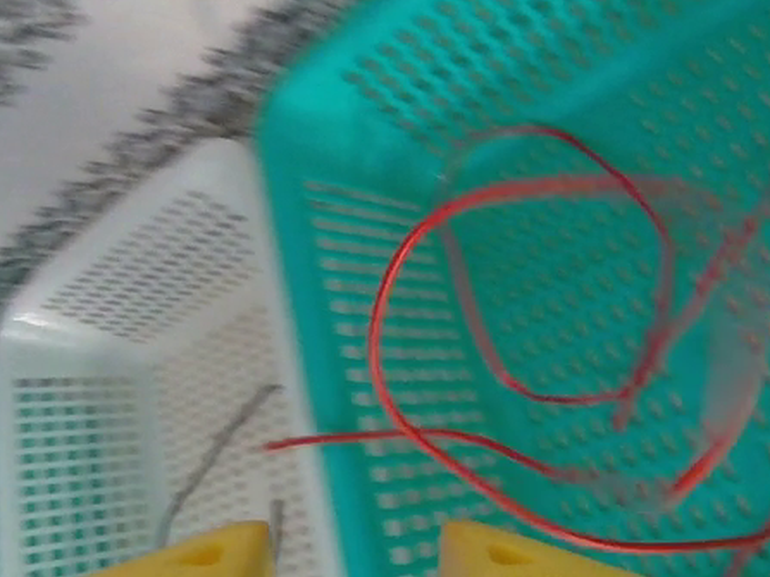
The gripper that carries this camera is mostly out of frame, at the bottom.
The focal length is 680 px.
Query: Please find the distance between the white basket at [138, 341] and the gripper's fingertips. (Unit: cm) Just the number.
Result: 43.6
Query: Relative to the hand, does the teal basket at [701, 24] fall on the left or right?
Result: right
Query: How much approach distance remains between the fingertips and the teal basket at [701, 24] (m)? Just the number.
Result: 0.256
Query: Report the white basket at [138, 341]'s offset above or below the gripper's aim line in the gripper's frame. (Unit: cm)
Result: down by 17.4
